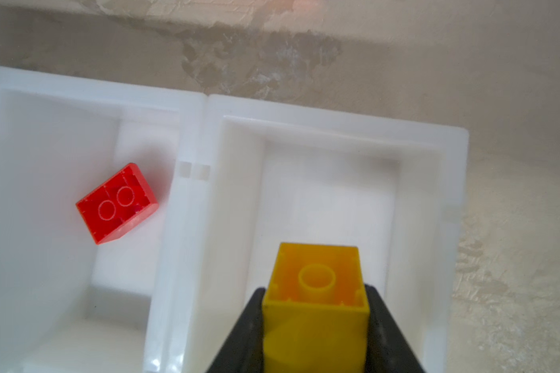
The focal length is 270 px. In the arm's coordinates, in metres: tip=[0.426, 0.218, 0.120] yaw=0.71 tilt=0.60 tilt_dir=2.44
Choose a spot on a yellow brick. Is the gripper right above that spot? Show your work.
Yellow brick: pixel (315, 331)
Spot straight below the gripper: (312, 307)
Gap right in the picture ≈ 0.003 m
Gap up in the picture ≈ 0.002 m
Picture right, in the arm's axes = (cos(yaw), sin(yaw)) = (cos(0.71), sin(0.71)) = (0.758, 0.652)
Picture up, in the arm's axes = (-sin(yaw), cos(yaw)) = (-0.652, 0.758)
Move = gap right × picture right + gap up × picture up = 0.003 × (0.758, 0.652) + 0.002 × (-0.652, 0.758) = (0.001, 0.003) m
Target = tip + move = (0.426, 0.218) + (0.001, 0.003) = (0.427, 0.221) m
Length of the move = √(0.001² + 0.003²) = 0.003 m
Lined up (within 0.02 m)? 0.003 < 0.02, so yes
